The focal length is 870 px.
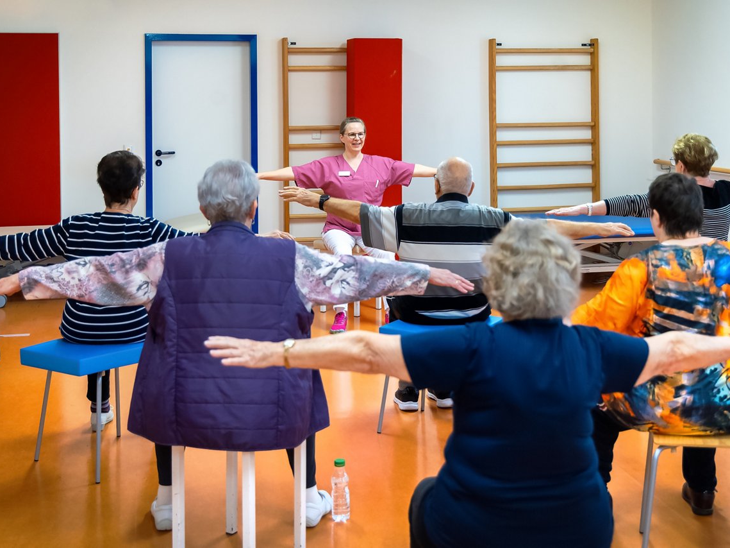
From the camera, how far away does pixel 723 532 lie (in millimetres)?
2728

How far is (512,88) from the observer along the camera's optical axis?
7555 millimetres

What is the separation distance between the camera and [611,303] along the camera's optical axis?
249 cm

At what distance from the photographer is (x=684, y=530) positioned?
274 cm

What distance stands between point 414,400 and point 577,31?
479 cm

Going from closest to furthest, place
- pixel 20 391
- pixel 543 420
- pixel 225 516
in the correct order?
pixel 543 420 → pixel 225 516 → pixel 20 391

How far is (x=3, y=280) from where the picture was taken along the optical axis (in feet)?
7.96

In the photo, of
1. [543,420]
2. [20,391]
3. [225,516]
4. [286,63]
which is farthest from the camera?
[286,63]

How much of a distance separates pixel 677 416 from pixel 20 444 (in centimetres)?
260

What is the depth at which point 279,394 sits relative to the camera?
227 cm

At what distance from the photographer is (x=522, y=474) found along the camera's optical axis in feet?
5.26

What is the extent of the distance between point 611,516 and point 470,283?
910 millimetres

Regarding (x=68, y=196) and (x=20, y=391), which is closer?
(x=20, y=391)

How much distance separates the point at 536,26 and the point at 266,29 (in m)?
2.35

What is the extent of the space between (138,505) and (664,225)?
195 centimetres

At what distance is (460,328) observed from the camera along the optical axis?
1645mm

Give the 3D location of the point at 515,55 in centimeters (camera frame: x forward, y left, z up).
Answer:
(755, -132, 191)

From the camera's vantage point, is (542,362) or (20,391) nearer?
(542,362)

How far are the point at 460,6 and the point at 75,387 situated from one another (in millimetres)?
4783

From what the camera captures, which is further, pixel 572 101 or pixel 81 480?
pixel 572 101

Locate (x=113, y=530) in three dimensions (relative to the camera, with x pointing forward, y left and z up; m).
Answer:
(2.78, 0.80, -0.82)

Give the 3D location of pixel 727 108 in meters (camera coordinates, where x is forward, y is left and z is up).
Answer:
(6.58, -2.76, 1.26)

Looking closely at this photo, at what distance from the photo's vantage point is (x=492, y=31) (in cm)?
751
